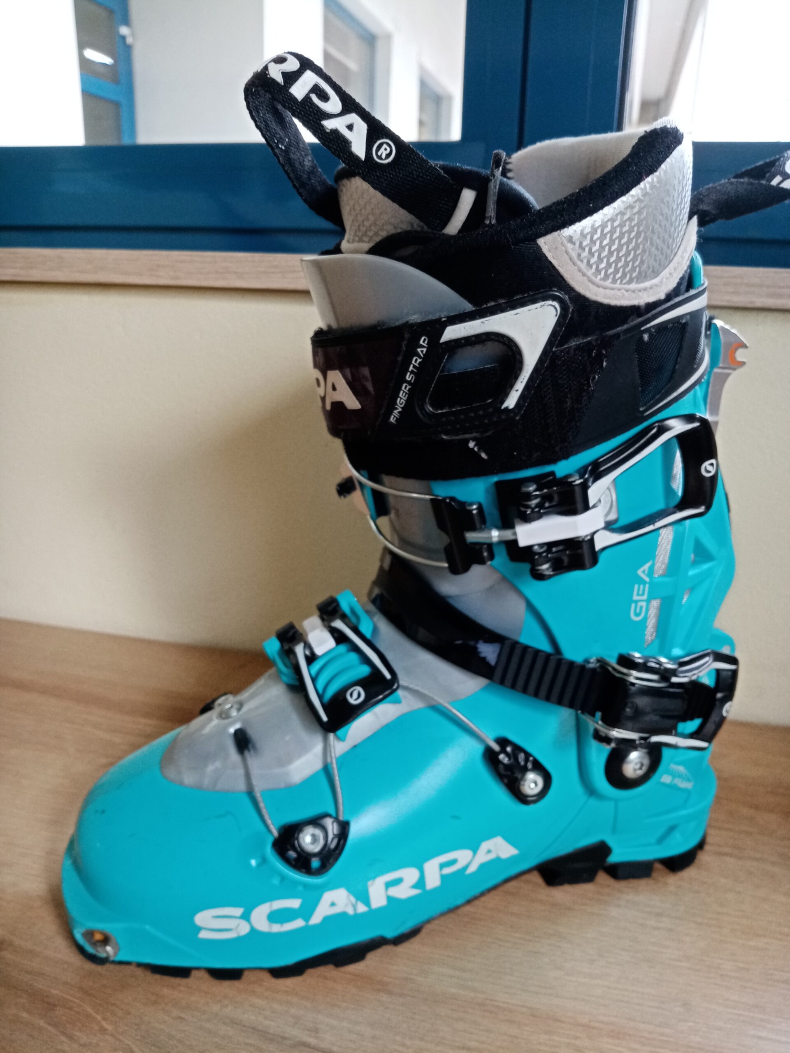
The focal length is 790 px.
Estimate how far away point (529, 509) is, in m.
0.236
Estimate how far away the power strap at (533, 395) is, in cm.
27.7
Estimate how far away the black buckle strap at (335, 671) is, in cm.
28.1
